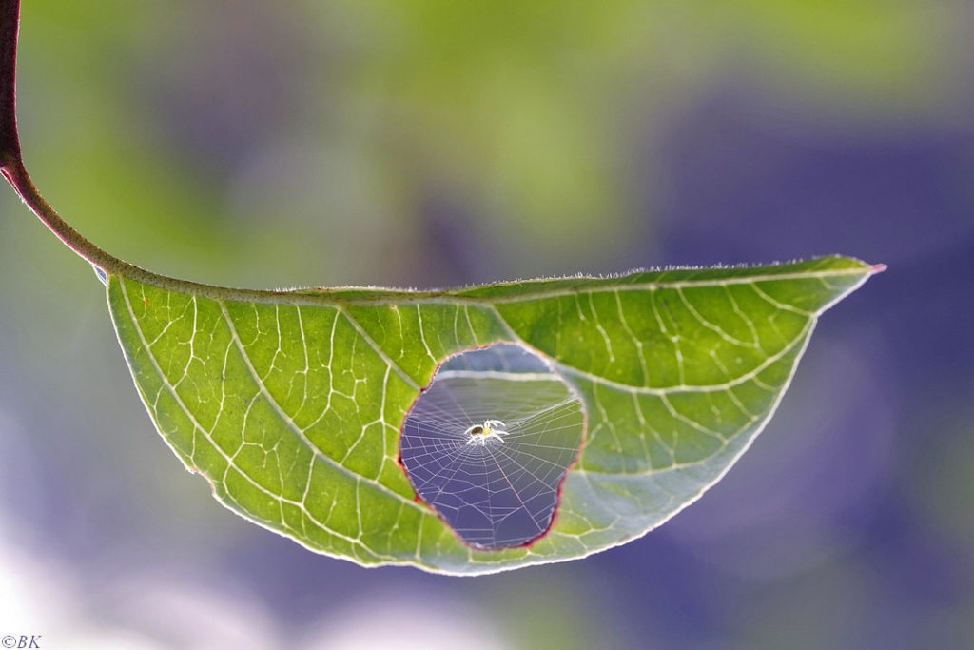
(1) Tell me the distance from the viewpoint to the green leaf at 376,357. Tell me briefly.
Solution: 4.1 inches.
